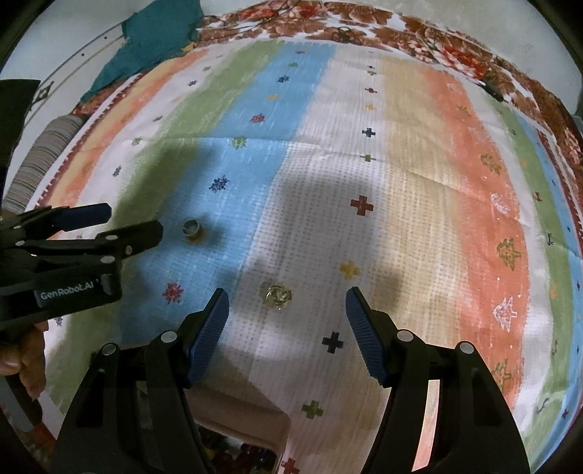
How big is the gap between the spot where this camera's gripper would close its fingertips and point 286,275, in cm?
4.6

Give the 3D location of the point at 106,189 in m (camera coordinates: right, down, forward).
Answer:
(-0.264, -0.071, 0.235)

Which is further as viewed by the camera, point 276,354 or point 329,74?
point 329,74

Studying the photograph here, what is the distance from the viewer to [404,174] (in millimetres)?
200

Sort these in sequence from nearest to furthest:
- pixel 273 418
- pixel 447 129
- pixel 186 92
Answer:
pixel 273 418
pixel 447 129
pixel 186 92

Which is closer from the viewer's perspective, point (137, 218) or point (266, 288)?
point (266, 288)

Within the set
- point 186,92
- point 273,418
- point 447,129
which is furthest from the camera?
point 186,92

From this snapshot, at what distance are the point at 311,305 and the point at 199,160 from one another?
0.657ft

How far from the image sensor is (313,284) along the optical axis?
0.169m

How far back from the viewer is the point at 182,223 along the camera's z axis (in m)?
0.203

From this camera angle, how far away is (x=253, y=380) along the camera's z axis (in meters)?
0.144

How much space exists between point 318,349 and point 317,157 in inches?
6.93

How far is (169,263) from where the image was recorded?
0.187 m

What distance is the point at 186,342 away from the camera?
73 mm

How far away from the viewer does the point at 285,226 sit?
0.190 metres

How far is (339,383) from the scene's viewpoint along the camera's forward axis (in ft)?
0.447

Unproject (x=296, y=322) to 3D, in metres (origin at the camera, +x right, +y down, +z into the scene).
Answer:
(0.004, 0.063, 0.159)

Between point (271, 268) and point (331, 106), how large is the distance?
224 millimetres

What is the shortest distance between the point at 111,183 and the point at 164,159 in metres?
0.098

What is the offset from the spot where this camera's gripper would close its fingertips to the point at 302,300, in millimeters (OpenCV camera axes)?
(7, 11, 36)

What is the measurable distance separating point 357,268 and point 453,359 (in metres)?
0.113

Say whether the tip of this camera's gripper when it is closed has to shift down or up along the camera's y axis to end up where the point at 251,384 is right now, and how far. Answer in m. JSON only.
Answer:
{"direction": "down", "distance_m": 0.074}

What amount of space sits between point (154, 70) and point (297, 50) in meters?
0.414

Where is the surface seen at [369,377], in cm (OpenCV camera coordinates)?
(5.8, 10.3, 13.5)

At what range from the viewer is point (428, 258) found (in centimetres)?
16.9

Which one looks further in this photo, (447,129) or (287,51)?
(287,51)

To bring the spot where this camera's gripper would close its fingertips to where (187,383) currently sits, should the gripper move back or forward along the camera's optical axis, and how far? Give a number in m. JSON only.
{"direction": "back", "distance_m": 0.069}
